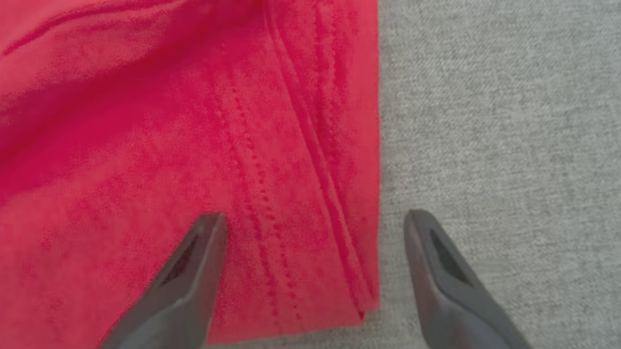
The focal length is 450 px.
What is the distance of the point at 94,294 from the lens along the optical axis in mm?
115

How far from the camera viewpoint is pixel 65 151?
0.12 metres

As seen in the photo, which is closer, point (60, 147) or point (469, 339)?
point (469, 339)

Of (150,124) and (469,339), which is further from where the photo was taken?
(150,124)

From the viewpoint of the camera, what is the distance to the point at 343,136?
12.2 cm

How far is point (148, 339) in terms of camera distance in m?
0.07

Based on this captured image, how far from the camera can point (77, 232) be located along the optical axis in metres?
0.12

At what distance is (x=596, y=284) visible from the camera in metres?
0.11

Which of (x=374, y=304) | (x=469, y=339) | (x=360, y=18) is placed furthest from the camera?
(x=360, y=18)

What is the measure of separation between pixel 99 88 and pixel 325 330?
85mm

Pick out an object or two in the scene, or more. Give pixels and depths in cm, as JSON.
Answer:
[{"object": "stitched hem", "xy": [311, 151], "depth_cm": 11.9}]

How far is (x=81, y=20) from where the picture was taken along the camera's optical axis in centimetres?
11.2

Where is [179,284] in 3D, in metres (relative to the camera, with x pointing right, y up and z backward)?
(-0.025, -0.021, -0.087)

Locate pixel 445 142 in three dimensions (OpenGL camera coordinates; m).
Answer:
(0.036, 0.008, -0.117)

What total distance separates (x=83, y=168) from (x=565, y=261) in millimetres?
127

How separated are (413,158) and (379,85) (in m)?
0.02

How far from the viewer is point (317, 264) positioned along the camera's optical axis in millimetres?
112

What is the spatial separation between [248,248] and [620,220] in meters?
0.10
